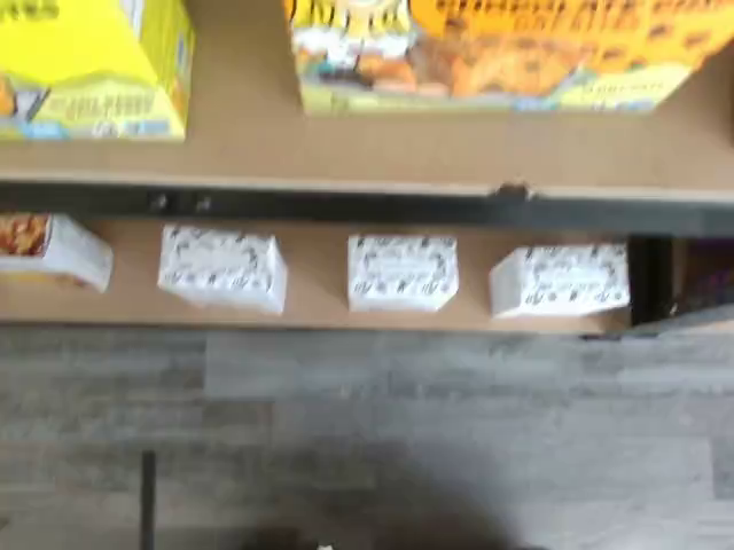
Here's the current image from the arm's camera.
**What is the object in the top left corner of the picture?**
A yellow printed box

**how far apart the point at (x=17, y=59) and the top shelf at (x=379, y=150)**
14.1 cm

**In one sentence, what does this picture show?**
It shows boxed products on two shelf levels, seen from above, with a grey plank-patterned floor in front.

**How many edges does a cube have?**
A cube has 12 edges.

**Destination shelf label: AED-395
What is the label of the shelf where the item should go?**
The destination shelf label is AED-395.

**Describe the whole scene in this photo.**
The slightly blurry photo looks down at two brown shelf levels with dark edges, above a grey wood-look floor. The upper level holds large yellow and orange printed boxes. The lower one holds smaller white boxes with dark patterned borders, plus a partly visible box at the left edge.

